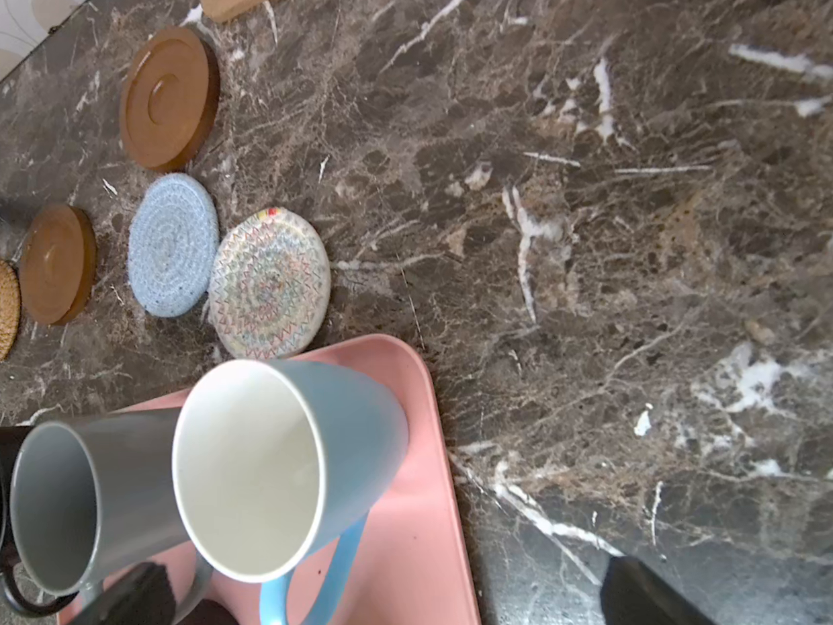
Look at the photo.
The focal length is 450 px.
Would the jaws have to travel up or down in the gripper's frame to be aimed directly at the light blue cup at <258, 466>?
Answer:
down
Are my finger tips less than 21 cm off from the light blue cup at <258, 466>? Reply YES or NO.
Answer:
YES
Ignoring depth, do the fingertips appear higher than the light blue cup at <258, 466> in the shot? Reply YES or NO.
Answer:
NO
